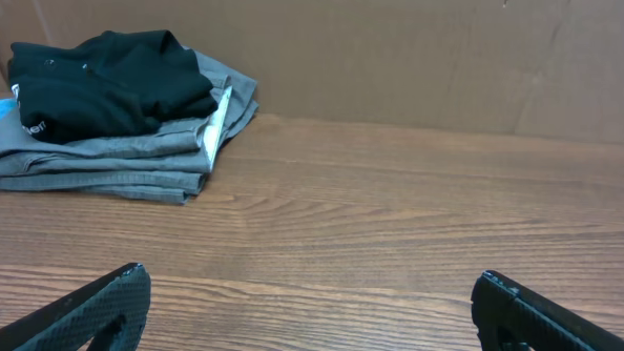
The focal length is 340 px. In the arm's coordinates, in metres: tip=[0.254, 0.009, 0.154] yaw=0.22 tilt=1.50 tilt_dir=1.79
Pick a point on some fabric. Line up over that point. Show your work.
Fabric: at (104, 88)
Going straight down, the gripper lands: below the picture
Gap right in the picture ≈ -0.237 m
Gap up in the picture ≈ 0.312 m
Picture right, in the arm's axes = (cos(yaw), sin(yaw)) = (cos(0.22), sin(0.22)) = (0.976, 0.218)
Picture up, in the arm's axes = (-sin(yaw), cos(yaw)) = (-0.218, 0.976)
Move = gap right × picture right + gap up × picture up = -0.237 × (0.976, 0.218) + 0.312 × (-0.218, 0.976) = (-0.299, 0.253) m
Target = tip + move = (0.254, 0.009) + (-0.299, 0.253) = (-0.045, 0.262) m
Distance to move = √((-0.299)² + 0.253²) = 0.392 m
Lined up before the move (within 0.02 m)? 0.392 ≥ 0.02, so no
